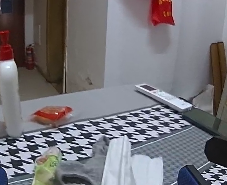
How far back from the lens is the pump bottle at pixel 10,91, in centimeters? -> 33
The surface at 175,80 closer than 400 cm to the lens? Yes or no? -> yes
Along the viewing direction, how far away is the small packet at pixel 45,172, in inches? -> 10
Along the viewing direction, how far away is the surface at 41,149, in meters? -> 0.34
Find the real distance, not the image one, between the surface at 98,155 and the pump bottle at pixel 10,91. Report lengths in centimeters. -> 19
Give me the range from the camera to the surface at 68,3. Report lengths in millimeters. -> 1939
